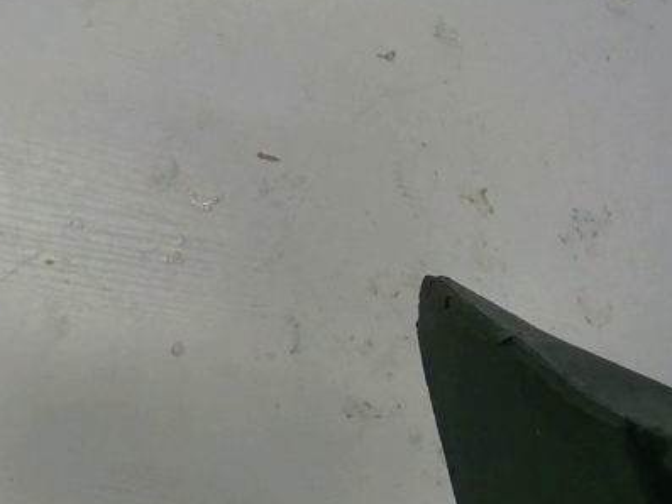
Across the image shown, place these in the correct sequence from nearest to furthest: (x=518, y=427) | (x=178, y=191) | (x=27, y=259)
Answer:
(x=518, y=427) < (x=27, y=259) < (x=178, y=191)

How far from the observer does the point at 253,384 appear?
14.76 inches

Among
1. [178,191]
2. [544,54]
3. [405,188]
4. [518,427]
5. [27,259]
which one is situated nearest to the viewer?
[518,427]

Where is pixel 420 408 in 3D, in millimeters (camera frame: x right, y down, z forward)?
(43, 82, 405)

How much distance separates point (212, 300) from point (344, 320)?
0.234 ft

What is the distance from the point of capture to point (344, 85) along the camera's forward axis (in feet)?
1.320

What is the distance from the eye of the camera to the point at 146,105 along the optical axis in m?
0.364

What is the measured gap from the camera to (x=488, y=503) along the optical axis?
0.117 metres

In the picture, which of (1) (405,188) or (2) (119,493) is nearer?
(2) (119,493)

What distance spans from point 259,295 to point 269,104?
101mm

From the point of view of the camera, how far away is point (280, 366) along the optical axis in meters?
0.380

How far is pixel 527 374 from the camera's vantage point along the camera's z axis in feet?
0.328

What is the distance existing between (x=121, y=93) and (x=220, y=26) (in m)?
0.066

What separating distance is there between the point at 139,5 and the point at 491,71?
20.4 centimetres

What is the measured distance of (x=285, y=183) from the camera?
0.387 metres

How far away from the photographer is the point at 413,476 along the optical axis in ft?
1.317

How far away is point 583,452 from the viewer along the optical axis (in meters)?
0.086

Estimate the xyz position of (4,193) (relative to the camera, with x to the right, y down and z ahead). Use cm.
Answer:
(-16.1, -2.8, 33.7)

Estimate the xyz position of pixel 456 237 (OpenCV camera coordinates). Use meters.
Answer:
(0.065, -0.009, 0.419)

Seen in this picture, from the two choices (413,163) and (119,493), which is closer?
(119,493)

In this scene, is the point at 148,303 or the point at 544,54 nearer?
the point at 148,303

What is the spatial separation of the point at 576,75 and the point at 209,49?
222 mm

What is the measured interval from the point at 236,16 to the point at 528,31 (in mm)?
177
